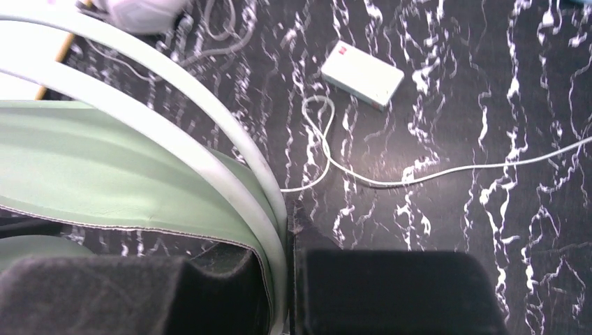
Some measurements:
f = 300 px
Tell me the distance between the surface at (25, 186) and the surface at (471, 127). I need it in centimetres. Number only. 48.9
Give me the depth of the surface at (471, 127). I need it in centimetres. Number only. 43.8
20 cm: is the surface at (411, 112) farther than that from the camera? Yes
Need the camera-distance difference: the surface at (433, 208) minus the surface at (25, 186). I need it in centimetres. Number only. 35.3
